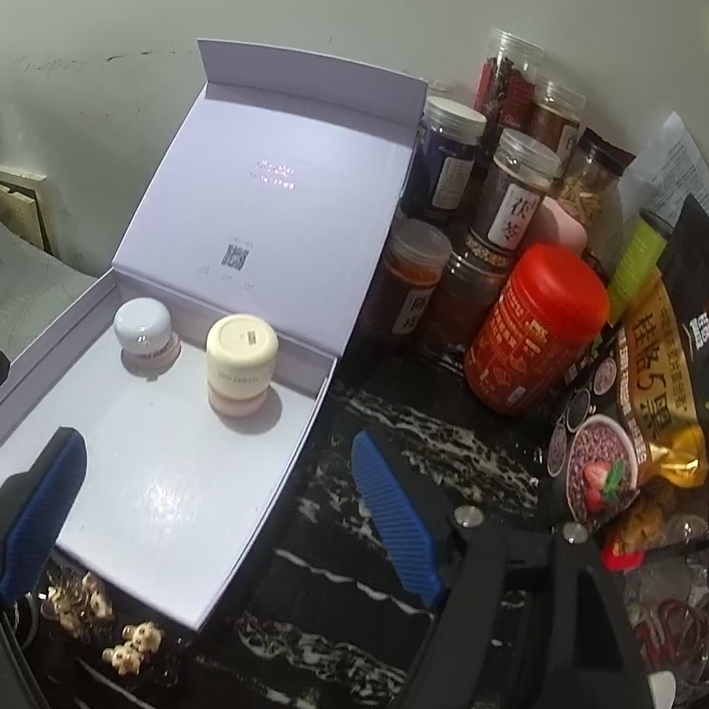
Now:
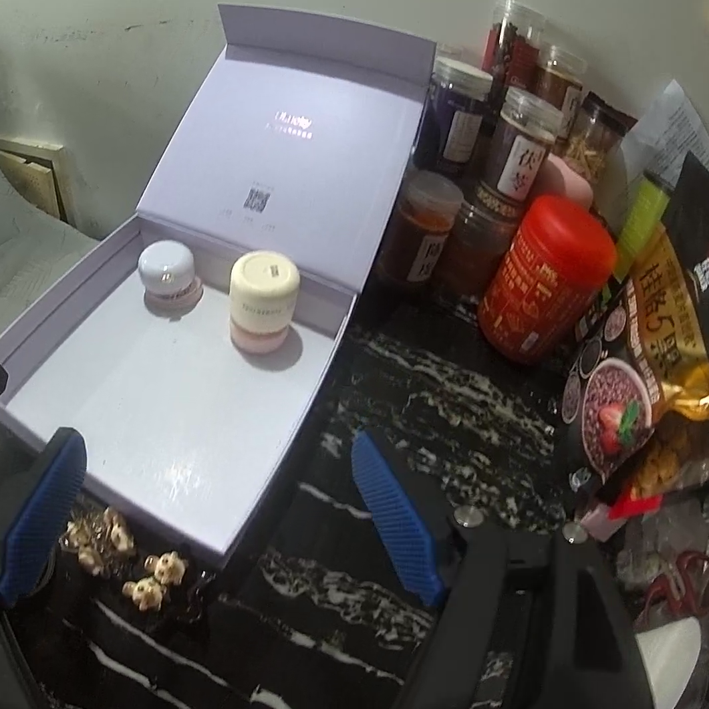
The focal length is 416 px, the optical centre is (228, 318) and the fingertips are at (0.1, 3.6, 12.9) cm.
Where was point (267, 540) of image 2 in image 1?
[244, 605]
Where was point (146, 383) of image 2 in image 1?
[123, 447]
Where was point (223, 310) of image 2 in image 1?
[201, 369]
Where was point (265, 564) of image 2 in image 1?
[241, 628]
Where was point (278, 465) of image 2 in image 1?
[257, 530]
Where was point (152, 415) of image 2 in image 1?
[129, 480]
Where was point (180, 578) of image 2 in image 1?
[157, 646]
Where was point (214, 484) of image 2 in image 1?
[192, 550]
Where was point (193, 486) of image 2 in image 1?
[171, 552]
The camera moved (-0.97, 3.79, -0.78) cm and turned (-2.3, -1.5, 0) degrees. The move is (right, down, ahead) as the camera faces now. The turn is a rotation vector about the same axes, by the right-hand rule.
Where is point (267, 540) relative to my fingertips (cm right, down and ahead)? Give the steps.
Same point in image 1: (244, 605)
Lens distortion: too large to triangulate
Depth by eye ≈ 25.2 cm
Right of the camera ≈ 2.7 cm
Down from the camera ≈ 15.1 cm
From the fingertips = (right, down, depth) − fingertips = (2.7, 15.1, 25.2) − (0.1, 3.6, 12.9) = (2.6, 11.5, 12.3) cm
Between the fingers? no
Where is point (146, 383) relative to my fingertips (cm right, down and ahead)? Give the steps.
Same point in image 1: (123, 447)
Lens distortion: too large to triangulate
Depth by eye ≈ 33.4 cm
Right of the camera ≈ -6.7 cm
Down from the camera ≈ 5.4 cm
From the fingertips = (right, down, depth) − fingertips = (-6.7, 5.4, 33.4) − (0.1, 3.6, 12.9) = (-6.8, 1.8, 20.5) cm
Between the fingers? no
